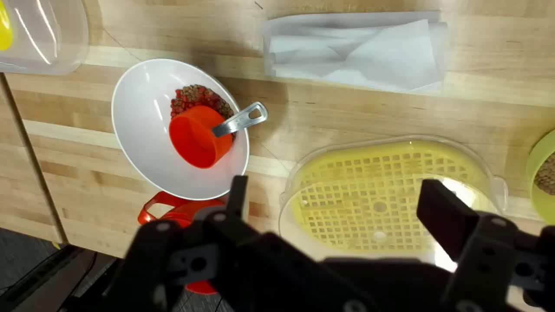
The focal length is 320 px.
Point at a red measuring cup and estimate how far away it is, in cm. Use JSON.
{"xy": [197, 139], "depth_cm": 41.6}
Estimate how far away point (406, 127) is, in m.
0.360
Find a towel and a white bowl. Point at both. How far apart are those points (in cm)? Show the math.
Towel: pixel (356, 54), depth: about 31.8 cm
White bowl: pixel (143, 117), depth: about 40.6 cm
Gap in the image plane: about 25.5 cm
Depth gap = 40.6 - 31.8 = 8.8 cm
Straight-line distance = sqrt(gap in the image plane^2 + depth gap^2) = sqrt(25.5^2 + 8.8^2) = 27.0 cm
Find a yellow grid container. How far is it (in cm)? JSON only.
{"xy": [382, 203], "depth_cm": 38.9}
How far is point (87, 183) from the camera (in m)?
0.568
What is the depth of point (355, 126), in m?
0.377
